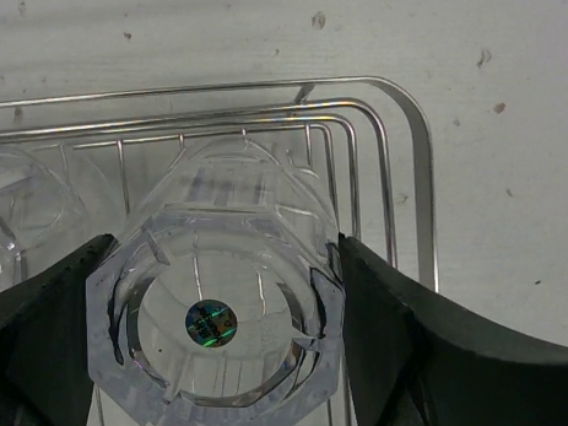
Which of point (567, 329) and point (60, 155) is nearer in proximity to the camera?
point (60, 155)

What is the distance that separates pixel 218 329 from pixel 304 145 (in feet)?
0.490

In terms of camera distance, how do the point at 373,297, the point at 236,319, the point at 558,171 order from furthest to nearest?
the point at 558,171 > the point at 236,319 > the point at 373,297

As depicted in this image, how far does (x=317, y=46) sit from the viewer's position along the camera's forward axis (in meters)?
0.245

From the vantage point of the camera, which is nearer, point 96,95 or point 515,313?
point 96,95

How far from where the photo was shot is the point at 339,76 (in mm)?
250

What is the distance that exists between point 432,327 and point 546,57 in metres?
0.235

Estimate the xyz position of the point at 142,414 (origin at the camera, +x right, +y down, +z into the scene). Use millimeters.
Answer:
(-37, 52, 124)

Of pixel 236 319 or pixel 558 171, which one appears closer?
pixel 236 319

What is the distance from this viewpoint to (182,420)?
0.124m

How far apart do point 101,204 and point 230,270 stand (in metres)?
0.158

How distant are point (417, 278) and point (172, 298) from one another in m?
0.189

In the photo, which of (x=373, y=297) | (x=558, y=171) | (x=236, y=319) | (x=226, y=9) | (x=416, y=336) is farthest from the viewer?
(x=558, y=171)

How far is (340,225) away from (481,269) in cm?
8.6

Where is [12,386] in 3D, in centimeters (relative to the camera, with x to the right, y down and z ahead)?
(-4.3, 2.8, 7.5)

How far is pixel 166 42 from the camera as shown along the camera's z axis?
237mm

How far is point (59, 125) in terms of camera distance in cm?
24.0

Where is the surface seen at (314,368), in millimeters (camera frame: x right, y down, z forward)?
(7, 39, 123)

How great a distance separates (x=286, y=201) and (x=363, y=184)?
0.464 feet

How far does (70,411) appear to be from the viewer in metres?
0.100

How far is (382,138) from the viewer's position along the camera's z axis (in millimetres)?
254

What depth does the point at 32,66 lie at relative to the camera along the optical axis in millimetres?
232

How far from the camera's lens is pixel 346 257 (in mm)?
125
